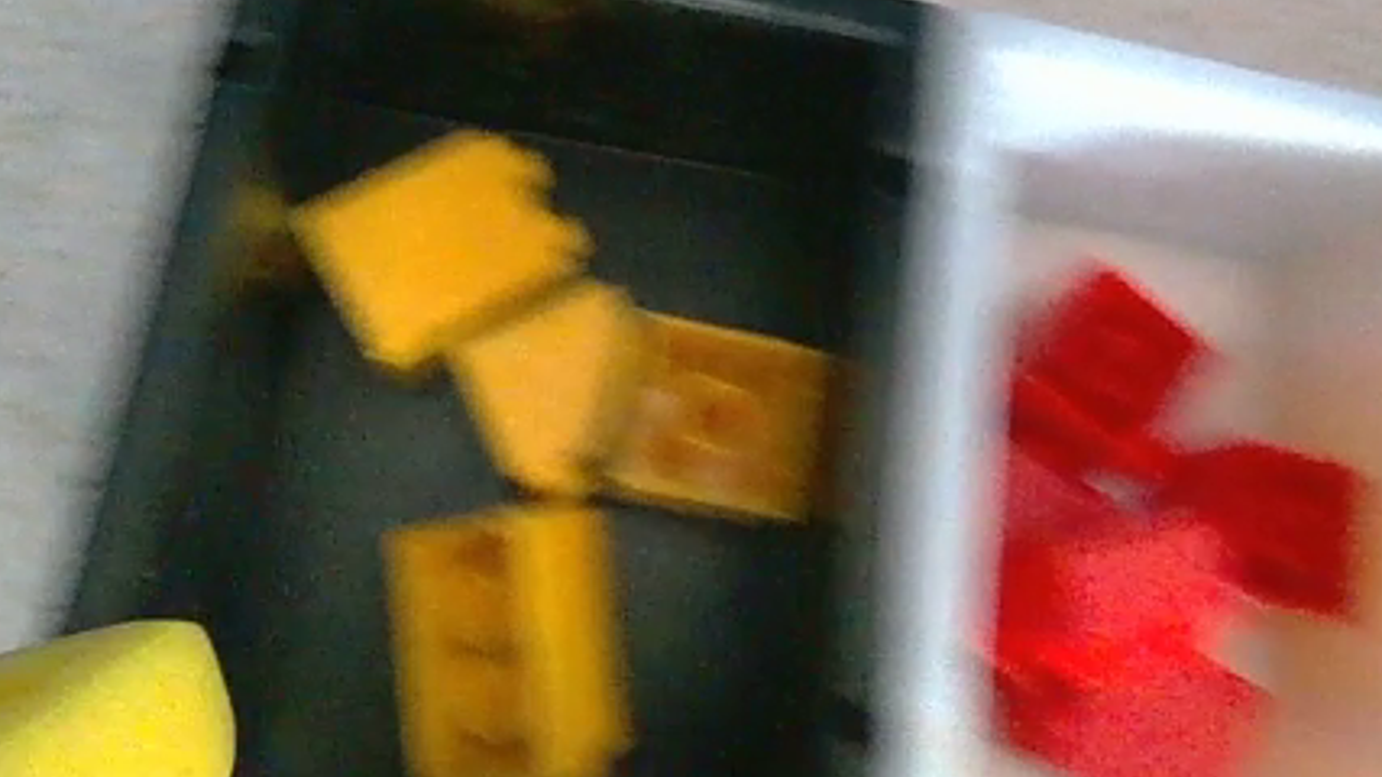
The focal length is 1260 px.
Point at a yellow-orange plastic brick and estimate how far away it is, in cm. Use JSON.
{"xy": [435, 241], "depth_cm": 23.7}
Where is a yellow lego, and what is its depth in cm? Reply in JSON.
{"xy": [500, 597], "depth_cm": 22.9}
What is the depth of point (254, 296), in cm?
21.2
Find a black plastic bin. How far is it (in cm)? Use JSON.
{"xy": [716, 111], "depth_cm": 25.6}
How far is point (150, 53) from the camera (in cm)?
26.8
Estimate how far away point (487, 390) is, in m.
0.233
